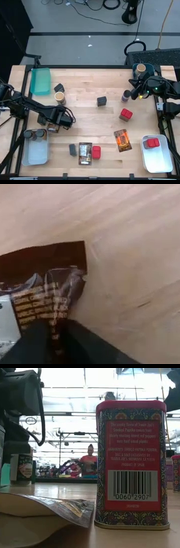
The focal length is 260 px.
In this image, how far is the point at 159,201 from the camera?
0.097 meters

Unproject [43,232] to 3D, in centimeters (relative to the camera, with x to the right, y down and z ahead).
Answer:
(-1.7, -1.6, 9.4)

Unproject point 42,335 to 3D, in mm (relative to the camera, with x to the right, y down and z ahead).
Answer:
(-16, 21, 84)

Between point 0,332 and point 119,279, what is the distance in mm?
49

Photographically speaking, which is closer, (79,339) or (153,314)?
(79,339)

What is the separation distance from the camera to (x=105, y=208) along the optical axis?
3.76 inches

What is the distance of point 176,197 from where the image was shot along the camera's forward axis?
97mm

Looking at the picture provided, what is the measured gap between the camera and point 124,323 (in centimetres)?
10.3

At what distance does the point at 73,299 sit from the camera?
0.097m

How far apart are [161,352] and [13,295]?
6.1cm

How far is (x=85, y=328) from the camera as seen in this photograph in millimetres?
93

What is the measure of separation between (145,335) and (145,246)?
34mm

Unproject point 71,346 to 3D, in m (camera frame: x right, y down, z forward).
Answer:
(-0.006, 0.024, 0.085)

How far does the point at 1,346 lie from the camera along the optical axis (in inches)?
3.64

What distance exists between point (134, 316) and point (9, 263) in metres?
0.052

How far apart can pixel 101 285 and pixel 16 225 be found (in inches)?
1.55

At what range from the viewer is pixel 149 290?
0.102m

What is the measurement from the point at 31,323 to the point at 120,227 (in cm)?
4.8

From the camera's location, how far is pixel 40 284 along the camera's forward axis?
9.4cm
